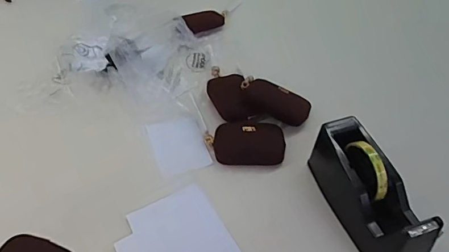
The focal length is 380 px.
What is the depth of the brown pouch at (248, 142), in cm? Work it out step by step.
Edge pixels: (212, 143), (285, 142)
Physical size ≈ 12.2 cm
Apparent size = √((285 - 212)² + (143 - 142)²) = 73 px
Distance from the camera = focal length · physical size / apparent size = 380 · 12.2 / 73 = 63.5 cm
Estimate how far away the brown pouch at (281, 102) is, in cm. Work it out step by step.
Edge pixels: (242, 88), (306, 119)
Physical size ≈ 12.8 cm
Apparent size = √((306 - 242)² + (119 - 88)²) = 71 px
Distance from the camera = focal length · physical size / apparent size = 380 · 12.8 / 71 = 68.5 cm
